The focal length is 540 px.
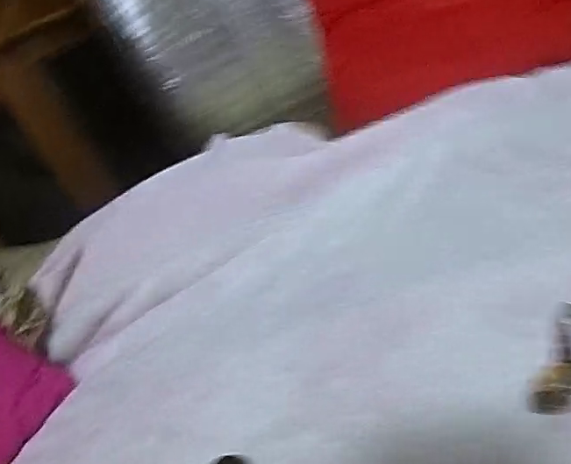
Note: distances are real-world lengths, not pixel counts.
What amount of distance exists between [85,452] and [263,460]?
9.12 inches

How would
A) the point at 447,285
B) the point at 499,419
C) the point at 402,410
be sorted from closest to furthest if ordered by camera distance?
the point at 499,419 < the point at 402,410 < the point at 447,285

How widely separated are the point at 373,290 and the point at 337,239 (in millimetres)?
108

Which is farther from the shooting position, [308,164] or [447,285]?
[308,164]

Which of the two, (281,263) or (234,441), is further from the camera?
(281,263)

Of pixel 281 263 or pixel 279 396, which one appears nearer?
pixel 279 396

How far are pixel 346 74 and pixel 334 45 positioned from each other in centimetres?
6.9

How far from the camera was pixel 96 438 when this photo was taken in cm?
44.9

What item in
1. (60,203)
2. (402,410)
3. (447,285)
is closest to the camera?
(402,410)

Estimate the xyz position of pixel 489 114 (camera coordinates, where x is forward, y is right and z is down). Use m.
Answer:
(0.522, 0.202, -0.127)

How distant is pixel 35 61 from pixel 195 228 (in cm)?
57.8

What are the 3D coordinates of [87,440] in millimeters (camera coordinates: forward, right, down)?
(457, -196, 178)

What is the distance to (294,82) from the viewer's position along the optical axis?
3.381ft

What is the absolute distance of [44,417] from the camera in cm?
57.8

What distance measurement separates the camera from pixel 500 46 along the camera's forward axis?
66.2 cm

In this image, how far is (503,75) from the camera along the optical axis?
2.147 ft

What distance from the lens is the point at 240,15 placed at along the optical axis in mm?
973

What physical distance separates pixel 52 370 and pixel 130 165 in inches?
21.22

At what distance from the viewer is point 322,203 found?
553mm

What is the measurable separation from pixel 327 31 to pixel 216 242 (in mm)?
428

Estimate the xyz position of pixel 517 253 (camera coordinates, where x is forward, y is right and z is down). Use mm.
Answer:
(314, 143, 11)

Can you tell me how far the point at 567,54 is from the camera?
632mm

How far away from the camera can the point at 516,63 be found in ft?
2.133
